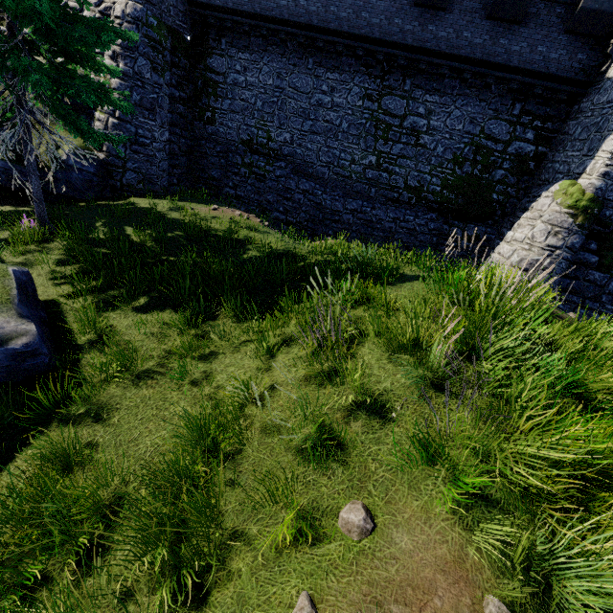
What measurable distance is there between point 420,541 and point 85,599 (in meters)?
3.56

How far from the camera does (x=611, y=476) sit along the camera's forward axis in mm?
3633

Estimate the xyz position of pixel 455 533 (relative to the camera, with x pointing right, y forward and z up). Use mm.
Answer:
(1464, 3012, -2235)

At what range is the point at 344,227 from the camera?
17.4 metres

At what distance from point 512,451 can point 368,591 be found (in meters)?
2.09

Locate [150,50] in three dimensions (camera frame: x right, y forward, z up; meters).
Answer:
(-7.13, 14.03, 11.73)

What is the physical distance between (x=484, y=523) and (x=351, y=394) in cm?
196

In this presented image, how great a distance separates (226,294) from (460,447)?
5.77 meters

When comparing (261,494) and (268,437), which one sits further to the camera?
(268,437)

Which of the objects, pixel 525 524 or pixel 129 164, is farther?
pixel 129 164

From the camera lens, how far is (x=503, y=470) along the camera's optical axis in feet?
10.9

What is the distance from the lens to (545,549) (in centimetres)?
304

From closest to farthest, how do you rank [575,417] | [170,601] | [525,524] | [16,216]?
[525,524]
[170,601]
[575,417]
[16,216]

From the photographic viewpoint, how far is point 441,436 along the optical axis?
3689 millimetres

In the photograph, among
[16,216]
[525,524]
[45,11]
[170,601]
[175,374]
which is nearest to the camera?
[525,524]

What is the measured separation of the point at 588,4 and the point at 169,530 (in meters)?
19.7

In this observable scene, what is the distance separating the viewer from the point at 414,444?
3535 millimetres

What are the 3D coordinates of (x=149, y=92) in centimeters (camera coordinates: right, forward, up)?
(-736, 1441, 1006)

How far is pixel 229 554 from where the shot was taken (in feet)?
11.1

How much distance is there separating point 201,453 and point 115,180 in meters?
15.2

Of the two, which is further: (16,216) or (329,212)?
(329,212)

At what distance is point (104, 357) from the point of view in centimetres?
575

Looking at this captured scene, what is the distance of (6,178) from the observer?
42.3ft
